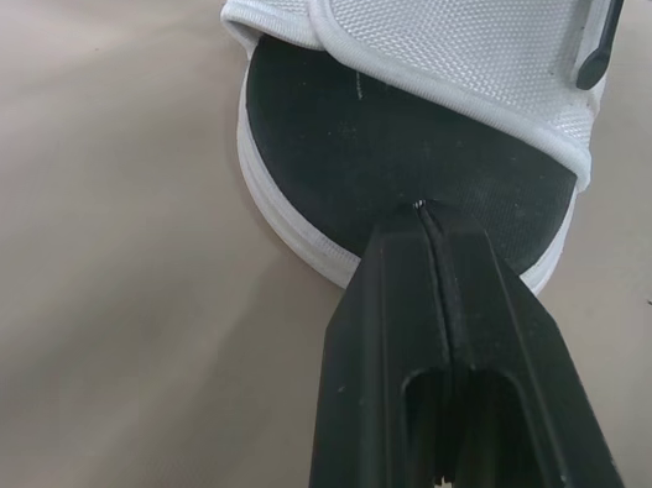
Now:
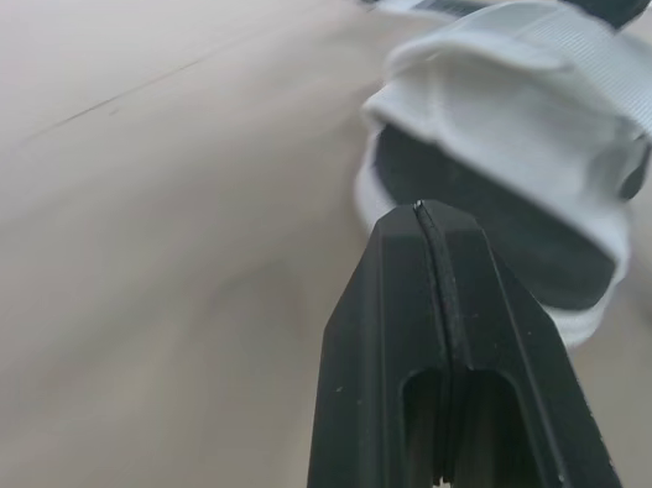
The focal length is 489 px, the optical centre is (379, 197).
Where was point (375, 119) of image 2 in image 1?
moved
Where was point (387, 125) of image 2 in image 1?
moved
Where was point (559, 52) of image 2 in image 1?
out of view
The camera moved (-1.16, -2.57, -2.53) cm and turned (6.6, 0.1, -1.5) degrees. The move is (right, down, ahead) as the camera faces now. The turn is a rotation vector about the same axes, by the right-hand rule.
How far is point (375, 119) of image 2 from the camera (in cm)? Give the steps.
Same point in image 1: it moved, so can't triangulate
Depth ≈ 18.0 cm
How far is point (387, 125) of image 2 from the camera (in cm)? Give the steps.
Same point in image 1: it moved, so can't triangulate
Depth ≈ 17.7 cm
